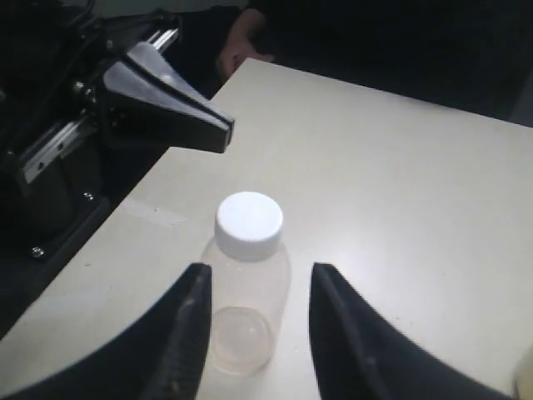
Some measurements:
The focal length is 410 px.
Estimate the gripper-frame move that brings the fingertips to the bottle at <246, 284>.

Left 1.0 cm, down 6.7 cm, forward 10.2 cm.

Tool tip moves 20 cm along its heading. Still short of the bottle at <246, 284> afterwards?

No.

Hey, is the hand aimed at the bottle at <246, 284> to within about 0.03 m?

No.

